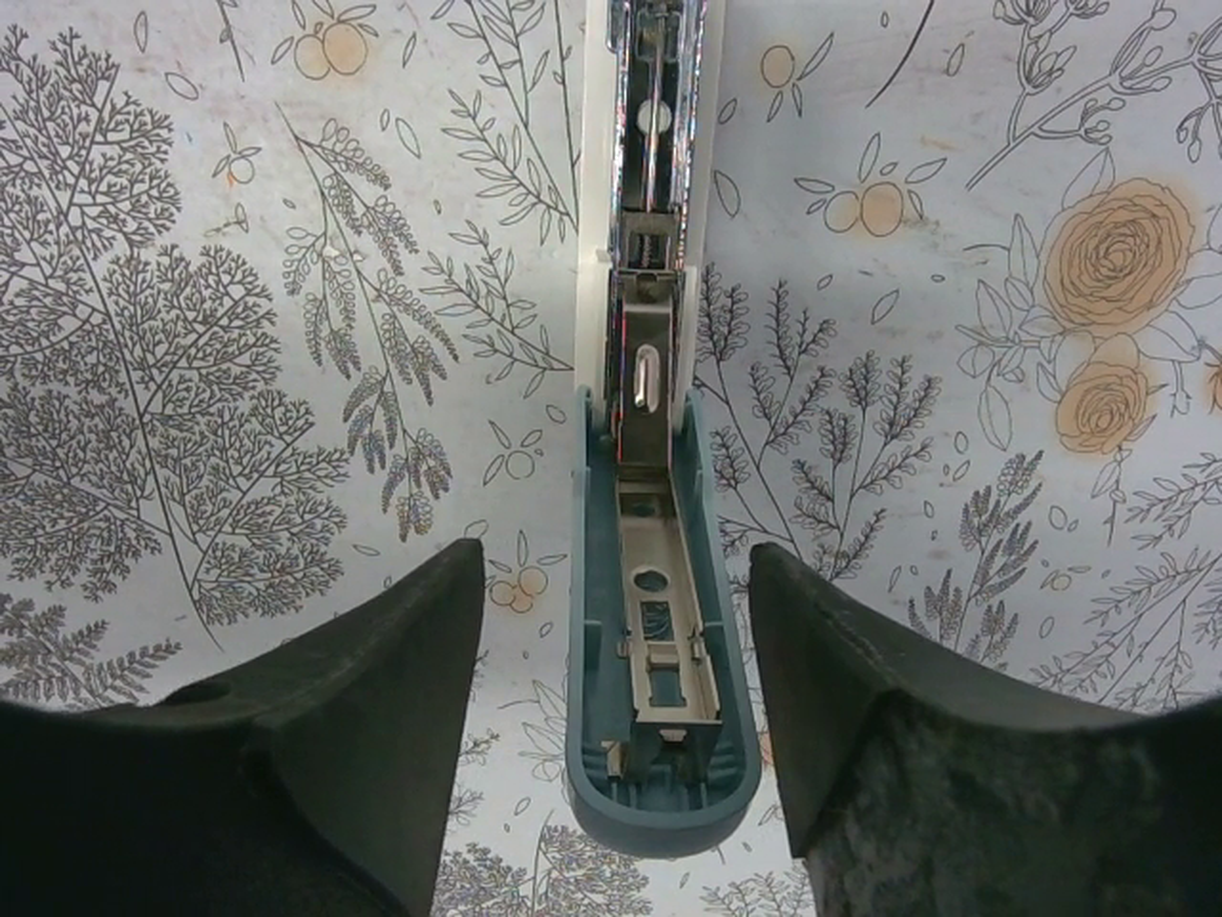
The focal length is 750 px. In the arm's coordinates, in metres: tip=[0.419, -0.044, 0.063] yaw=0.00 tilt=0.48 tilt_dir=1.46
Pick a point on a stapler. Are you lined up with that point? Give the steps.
Stapler: pixel (663, 746)
Going straight down, the gripper lands at: (614, 560)
Gap right in the image ≈ 0.005 m
Gap up in the image ≈ -0.005 m
Image right, in the arm's axes = (cos(yaw), sin(yaw)) = (cos(0.00), sin(0.00)) = (1.000, 0.000)
Image up, in the arm's axes = (-sin(yaw), cos(yaw)) = (0.000, 1.000)
Move = gap right · image right + gap up · image up = 0.005 · (1.000, 0.000) + (-0.005) · (0.000, 1.000) = (0.005, -0.005) m
New position = tip + move = (0.419, -0.044) + (0.005, -0.005) = (0.424, -0.049) m
Length of the move = √(0.005² + (-0.005)²) = 0.007 m
Lined up (within 0.02 m)? 0.007 < 0.02, so yes
